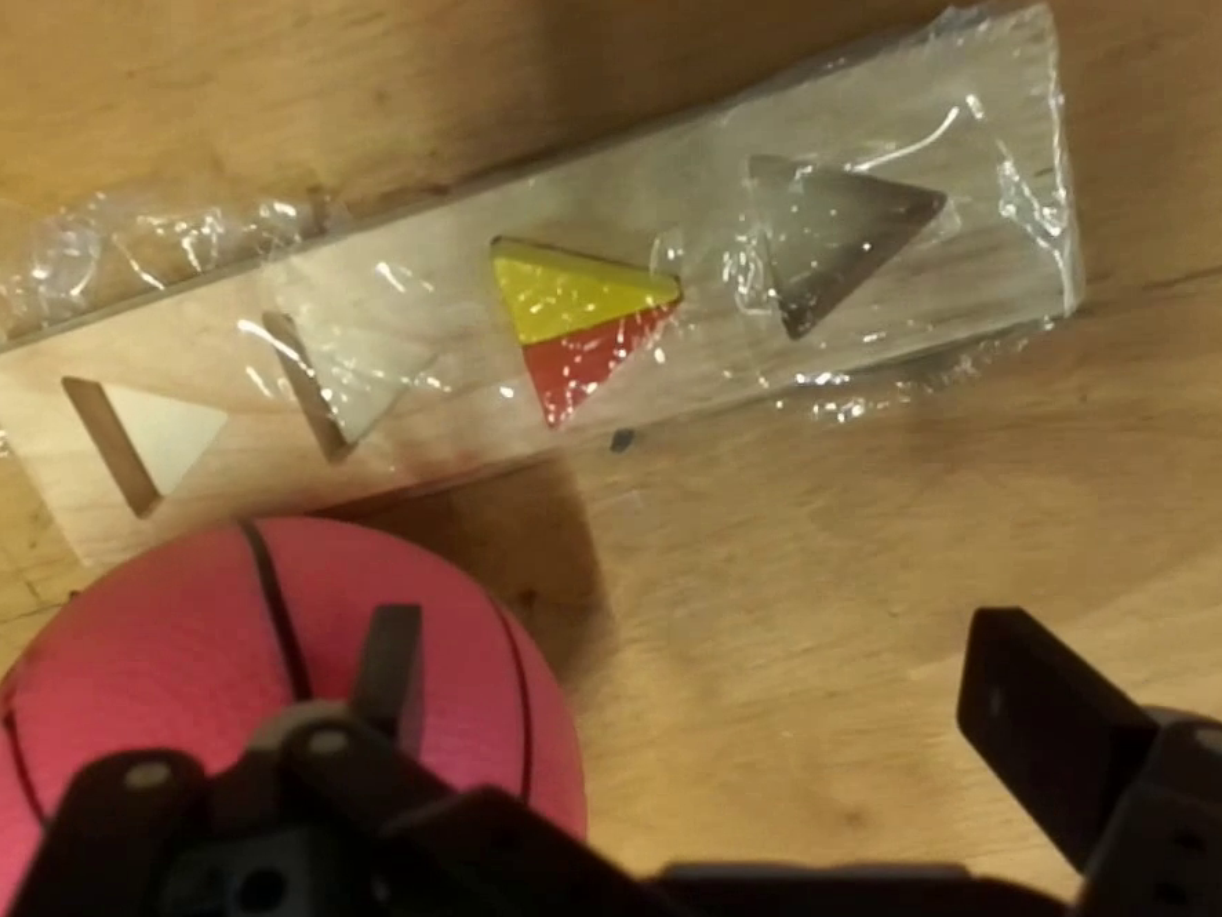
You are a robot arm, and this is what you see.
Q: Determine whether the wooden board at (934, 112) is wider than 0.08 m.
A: no
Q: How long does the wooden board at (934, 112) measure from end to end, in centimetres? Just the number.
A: 21.3
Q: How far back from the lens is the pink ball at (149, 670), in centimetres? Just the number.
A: 17.1
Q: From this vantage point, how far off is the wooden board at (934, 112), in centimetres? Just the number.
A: 17.2
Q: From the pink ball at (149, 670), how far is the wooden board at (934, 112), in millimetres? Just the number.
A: 163
